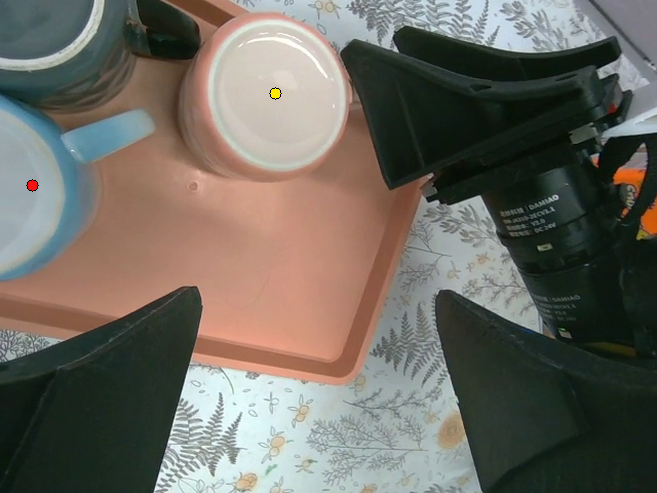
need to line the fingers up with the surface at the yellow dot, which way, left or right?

left

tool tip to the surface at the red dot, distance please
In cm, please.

about 12.7 centimeters

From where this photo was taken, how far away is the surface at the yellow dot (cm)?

about 19.7 centimeters

